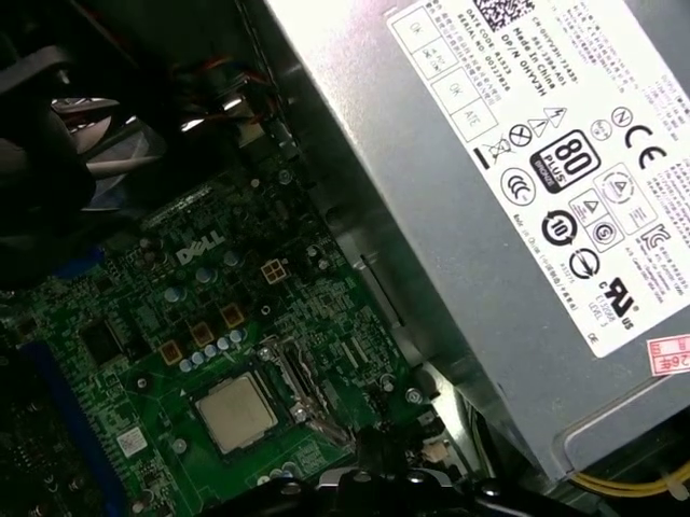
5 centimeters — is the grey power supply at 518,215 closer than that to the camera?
no
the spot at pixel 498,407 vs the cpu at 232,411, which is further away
cpu at 232,411
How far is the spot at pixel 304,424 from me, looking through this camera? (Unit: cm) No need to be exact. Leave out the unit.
22
